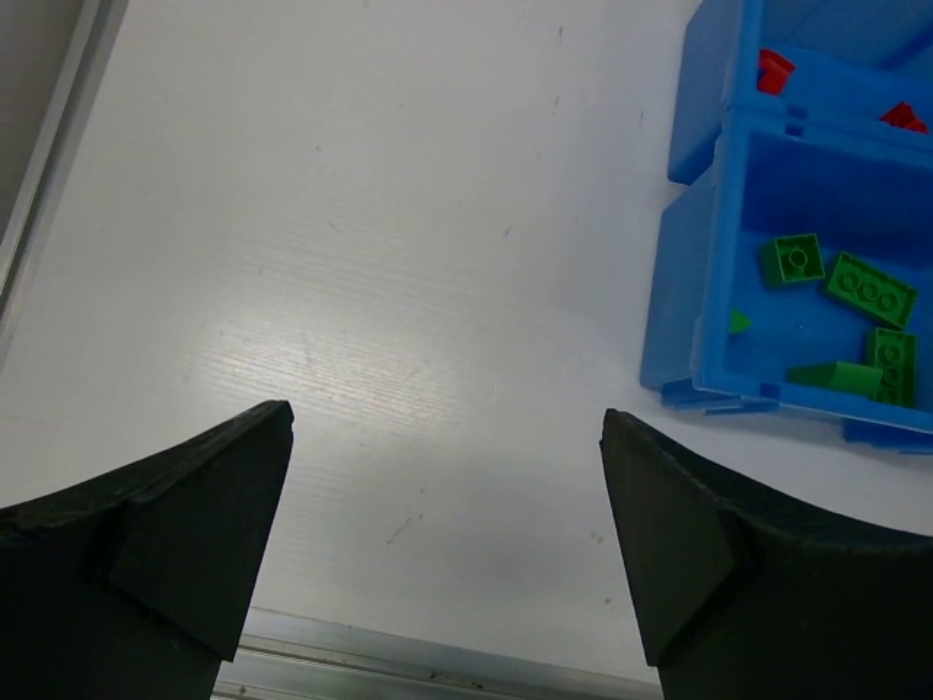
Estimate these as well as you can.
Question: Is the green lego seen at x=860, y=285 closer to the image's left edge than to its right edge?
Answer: no

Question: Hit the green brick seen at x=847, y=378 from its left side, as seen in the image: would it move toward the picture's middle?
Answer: no

